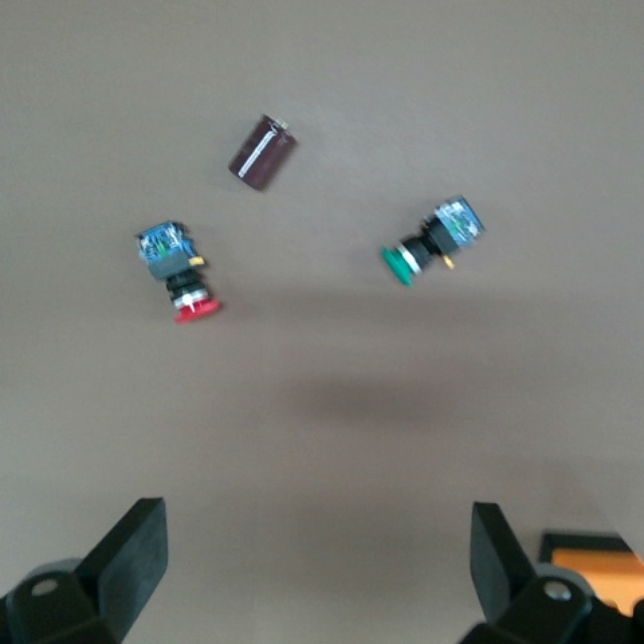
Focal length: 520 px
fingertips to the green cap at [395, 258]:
28.0 cm
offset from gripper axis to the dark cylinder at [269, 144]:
left: 5.5 cm, then up: 17.0 cm
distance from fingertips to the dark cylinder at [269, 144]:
31.3 cm
